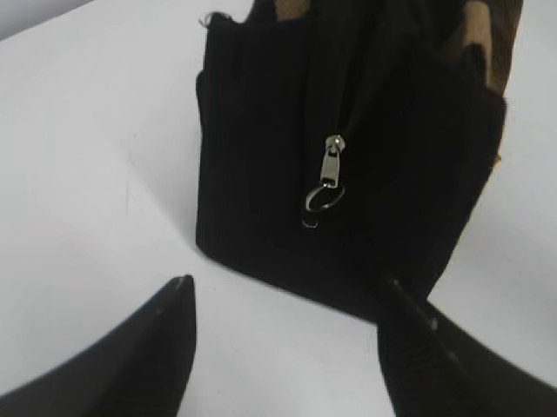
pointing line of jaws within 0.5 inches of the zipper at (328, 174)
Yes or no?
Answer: No.
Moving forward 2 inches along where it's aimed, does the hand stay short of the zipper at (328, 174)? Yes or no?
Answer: Yes.
